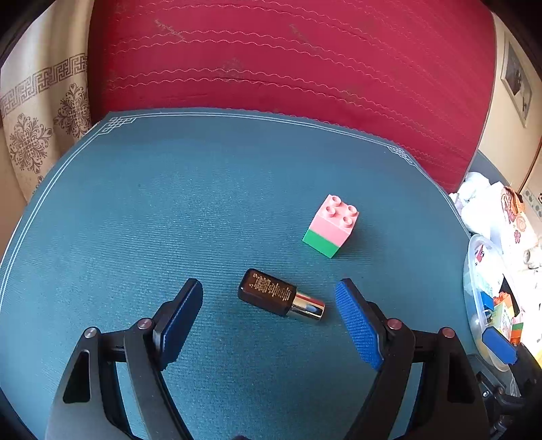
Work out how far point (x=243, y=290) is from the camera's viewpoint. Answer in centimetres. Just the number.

13

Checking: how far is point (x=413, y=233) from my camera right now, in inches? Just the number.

9

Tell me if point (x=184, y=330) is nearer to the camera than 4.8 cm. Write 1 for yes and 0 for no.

0

